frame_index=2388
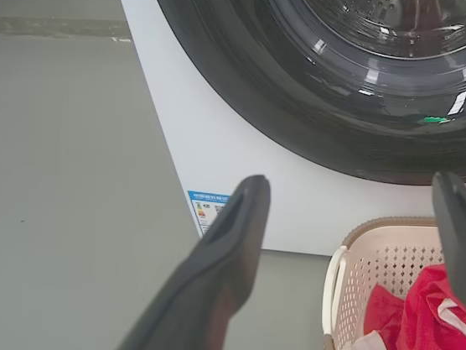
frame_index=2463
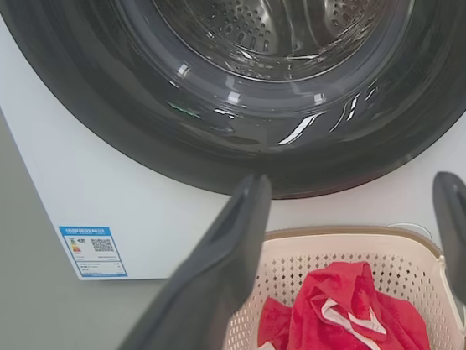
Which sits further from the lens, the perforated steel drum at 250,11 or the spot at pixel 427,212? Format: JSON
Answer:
{"result": "spot at pixel 427,212"}
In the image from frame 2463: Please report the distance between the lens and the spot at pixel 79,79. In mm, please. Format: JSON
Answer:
{"result_mm": 471}
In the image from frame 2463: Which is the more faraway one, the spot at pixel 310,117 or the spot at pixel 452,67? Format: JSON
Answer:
{"result": "spot at pixel 310,117"}
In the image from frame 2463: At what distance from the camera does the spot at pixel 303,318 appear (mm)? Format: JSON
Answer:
{"result_mm": 515}
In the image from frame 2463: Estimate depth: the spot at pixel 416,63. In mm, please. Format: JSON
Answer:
{"result_mm": 402}
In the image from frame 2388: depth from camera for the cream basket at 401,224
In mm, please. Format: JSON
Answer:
{"result_mm": 518}
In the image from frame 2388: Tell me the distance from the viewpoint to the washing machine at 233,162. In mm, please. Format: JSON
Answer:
{"result_mm": 577}
